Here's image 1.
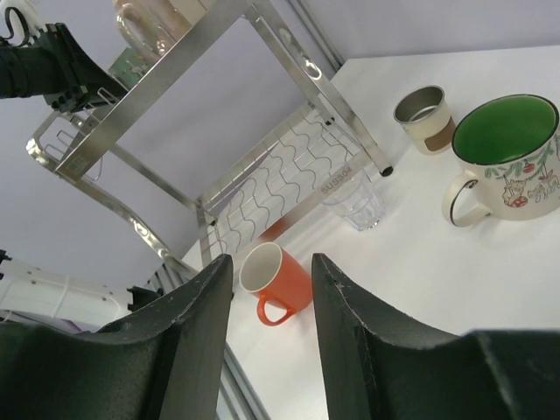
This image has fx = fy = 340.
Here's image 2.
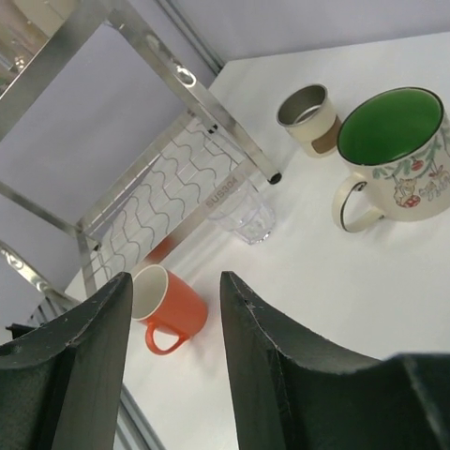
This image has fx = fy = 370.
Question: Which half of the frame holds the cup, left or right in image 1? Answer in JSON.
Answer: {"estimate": "right"}

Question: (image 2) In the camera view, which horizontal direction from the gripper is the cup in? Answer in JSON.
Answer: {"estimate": "right"}

